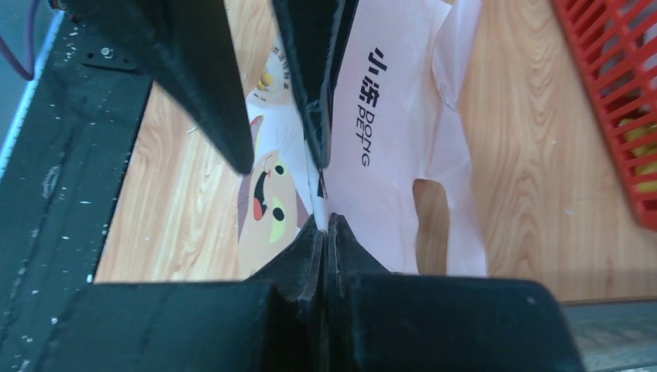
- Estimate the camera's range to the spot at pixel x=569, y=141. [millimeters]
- 304 millimeters
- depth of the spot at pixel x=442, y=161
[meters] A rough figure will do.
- 0.30 meters
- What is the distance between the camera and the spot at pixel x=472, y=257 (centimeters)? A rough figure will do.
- 28 centimeters
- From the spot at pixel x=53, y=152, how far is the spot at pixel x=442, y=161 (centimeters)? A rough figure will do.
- 37 centimeters
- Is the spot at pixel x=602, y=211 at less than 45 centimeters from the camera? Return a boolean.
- true
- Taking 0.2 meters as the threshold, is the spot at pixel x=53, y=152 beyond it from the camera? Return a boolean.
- true
